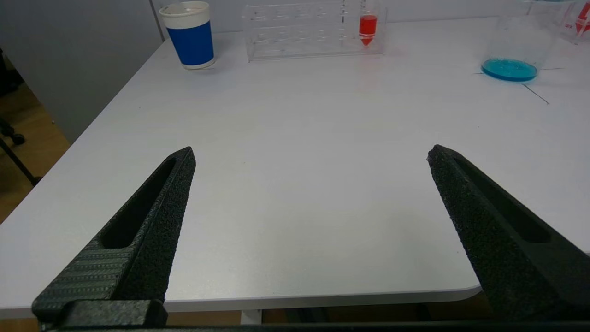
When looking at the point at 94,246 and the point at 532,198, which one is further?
the point at 532,198

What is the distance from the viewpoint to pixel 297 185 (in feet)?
0.954

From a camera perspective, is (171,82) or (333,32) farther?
(333,32)

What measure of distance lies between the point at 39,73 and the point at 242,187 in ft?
2.908

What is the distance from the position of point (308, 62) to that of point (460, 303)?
0.414 m

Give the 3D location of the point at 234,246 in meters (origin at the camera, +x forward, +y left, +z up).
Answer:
(0.243, 0.047, -0.067)

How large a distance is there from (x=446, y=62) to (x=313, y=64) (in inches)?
8.37

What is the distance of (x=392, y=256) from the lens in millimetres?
227

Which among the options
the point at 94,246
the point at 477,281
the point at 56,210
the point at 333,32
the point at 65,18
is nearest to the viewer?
the point at 94,246

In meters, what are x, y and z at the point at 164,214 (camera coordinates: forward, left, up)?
(0.089, 0.038, -0.015)

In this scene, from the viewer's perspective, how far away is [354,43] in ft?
1.706

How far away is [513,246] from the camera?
0.073 metres

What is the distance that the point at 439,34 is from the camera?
56.8cm

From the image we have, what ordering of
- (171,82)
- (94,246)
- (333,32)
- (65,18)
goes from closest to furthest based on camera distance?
1. (94,246)
2. (171,82)
3. (333,32)
4. (65,18)

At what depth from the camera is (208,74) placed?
495 millimetres

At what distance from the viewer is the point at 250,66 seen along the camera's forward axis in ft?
1.664

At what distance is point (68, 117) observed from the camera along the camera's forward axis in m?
0.928

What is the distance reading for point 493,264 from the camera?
0.266ft

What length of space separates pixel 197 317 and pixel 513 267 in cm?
21.5

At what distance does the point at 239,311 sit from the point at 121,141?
264 millimetres

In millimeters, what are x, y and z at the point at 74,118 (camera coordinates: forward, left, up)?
(928, 684, 143)

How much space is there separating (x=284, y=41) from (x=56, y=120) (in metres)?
0.841

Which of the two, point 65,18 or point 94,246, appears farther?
point 65,18
